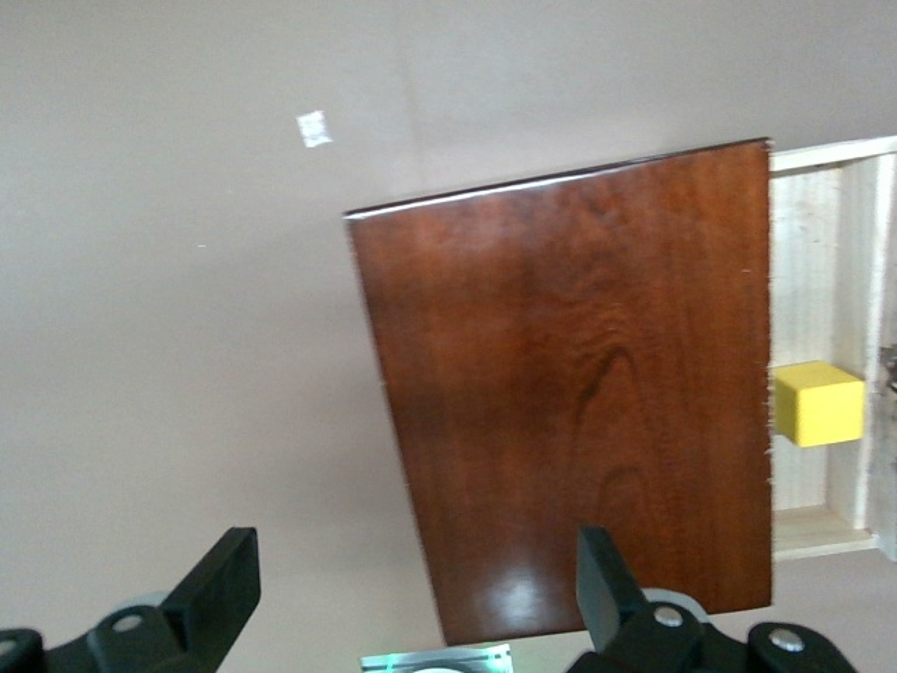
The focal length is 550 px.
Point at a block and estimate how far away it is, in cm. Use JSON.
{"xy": [820, 400], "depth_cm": 39.5}
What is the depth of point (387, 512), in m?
0.630
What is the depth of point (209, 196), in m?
0.530
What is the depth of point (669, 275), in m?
0.336
